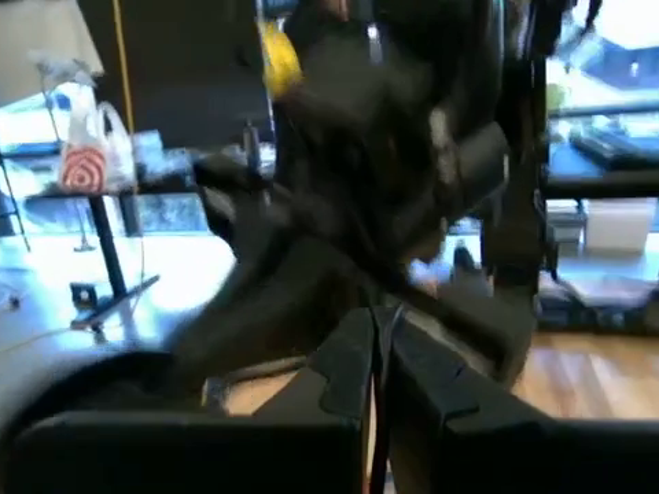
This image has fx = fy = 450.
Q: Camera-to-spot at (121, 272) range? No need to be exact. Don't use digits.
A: Two hundred ninety centimetres
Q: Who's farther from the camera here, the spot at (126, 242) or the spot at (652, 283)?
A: The spot at (126, 242)
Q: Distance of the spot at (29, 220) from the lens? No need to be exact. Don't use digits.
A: Three hundred eighty-two centimetres
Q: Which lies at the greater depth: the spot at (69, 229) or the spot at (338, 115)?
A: The spot at (69, 229)
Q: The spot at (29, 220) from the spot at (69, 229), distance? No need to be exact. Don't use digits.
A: Forty centimetres
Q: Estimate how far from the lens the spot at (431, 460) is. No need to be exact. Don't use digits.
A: Six centimetres
